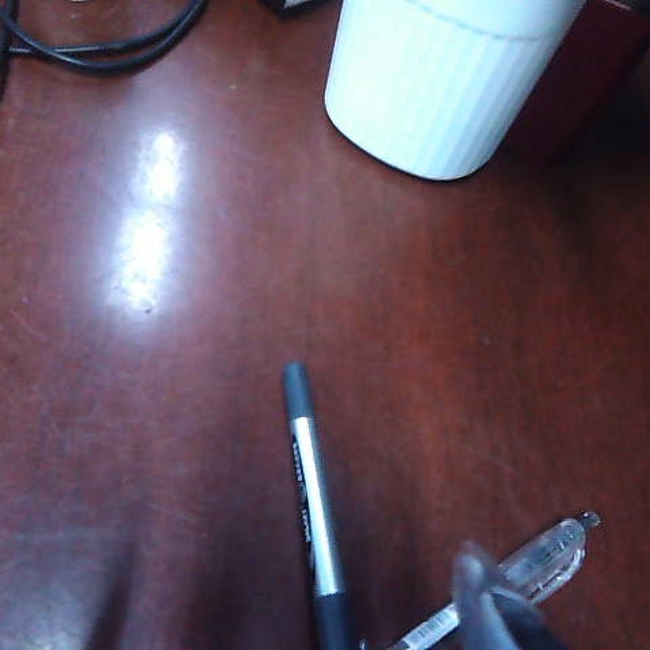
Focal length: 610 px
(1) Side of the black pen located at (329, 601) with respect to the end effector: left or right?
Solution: Right.
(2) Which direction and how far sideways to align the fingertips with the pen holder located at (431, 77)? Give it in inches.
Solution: Right 2.5 in.
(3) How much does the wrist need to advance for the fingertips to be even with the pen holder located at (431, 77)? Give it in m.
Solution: 0.188 m.
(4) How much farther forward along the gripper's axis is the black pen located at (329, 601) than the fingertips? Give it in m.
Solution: 0.053 m.
